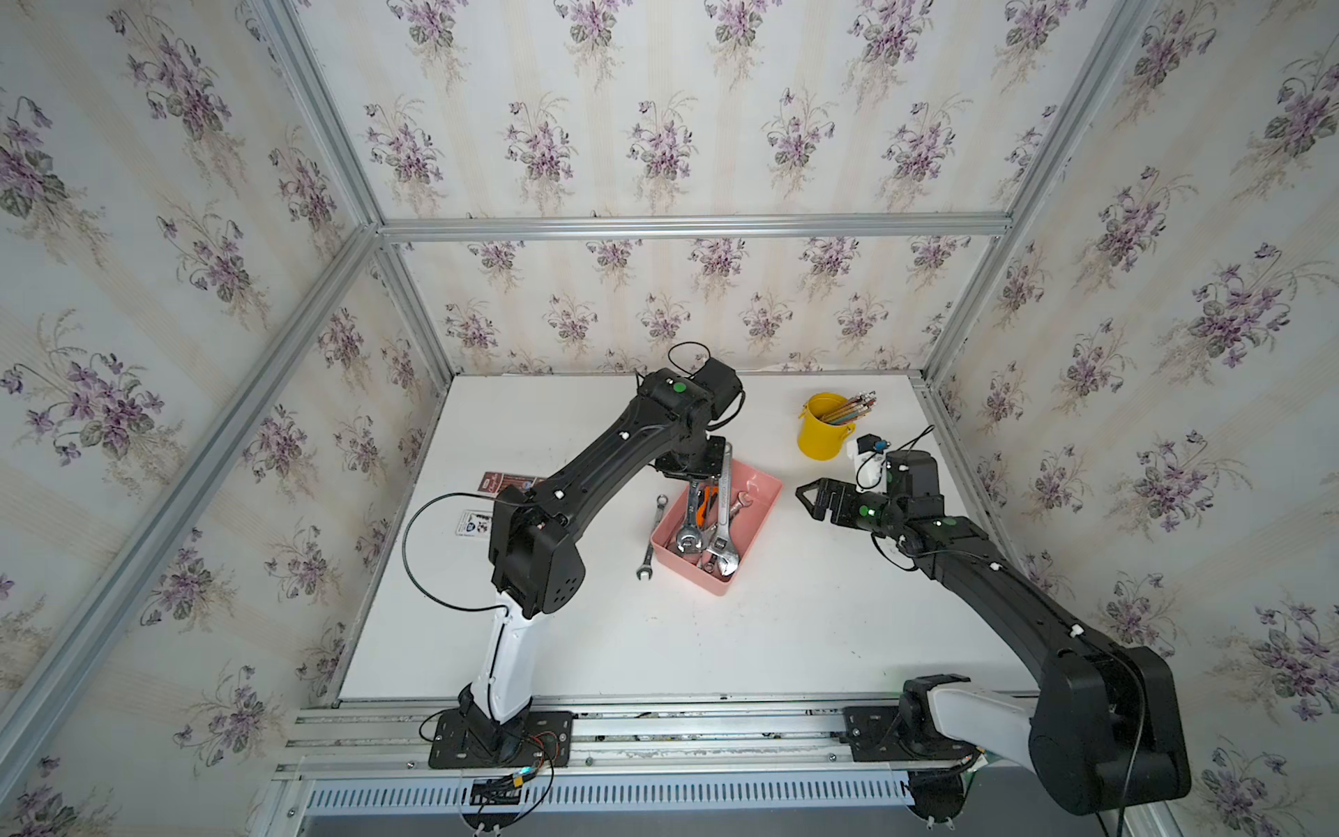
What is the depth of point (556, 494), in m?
0.518
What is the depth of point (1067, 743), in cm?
41.8
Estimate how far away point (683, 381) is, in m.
0.620
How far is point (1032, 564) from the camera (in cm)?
95.7
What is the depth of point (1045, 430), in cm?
92.4
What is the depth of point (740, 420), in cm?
72.2
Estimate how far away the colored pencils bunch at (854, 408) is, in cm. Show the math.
Physical size ≈ 9.9 cm
Edge pixels: (831, 422), (876, 395)
Size in pixels = sqrt((876 - 831)^2 + (422 - 395)^2) = 52 px
Focal length ≈ 510 px
Depth = focal length * physical size / size in pixels = 510 * 9.9 / 52 = 97.1 cm
